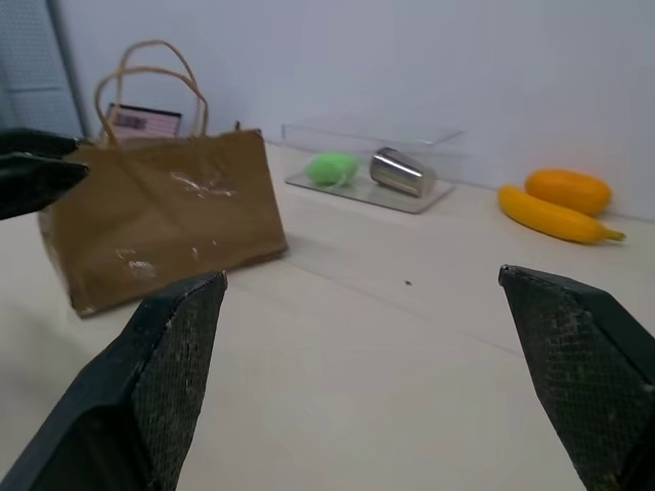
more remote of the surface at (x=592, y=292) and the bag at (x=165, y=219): bag at (x=165, y=219)
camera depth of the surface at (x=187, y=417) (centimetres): 7.6
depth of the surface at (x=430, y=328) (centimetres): 33.6
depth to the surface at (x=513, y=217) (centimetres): 55.7
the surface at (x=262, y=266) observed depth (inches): 16.9
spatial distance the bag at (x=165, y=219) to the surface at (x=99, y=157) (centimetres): 7.4
